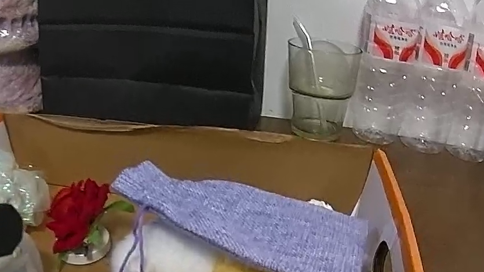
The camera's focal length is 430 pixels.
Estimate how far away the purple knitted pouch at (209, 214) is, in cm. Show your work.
Real size ~ 14.1 cm
Edge pixels: (112, 184), (362, 262)
Size in pixels = sqrt((362 - 112)**2 + (262 - 184)**2) = 262 px
Depth = focal length * real size / size in pixels = 430 * 14.1 / 262 = 23.1 cm
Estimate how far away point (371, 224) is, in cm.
28.3
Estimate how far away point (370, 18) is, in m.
0.417
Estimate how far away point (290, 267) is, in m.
0.193
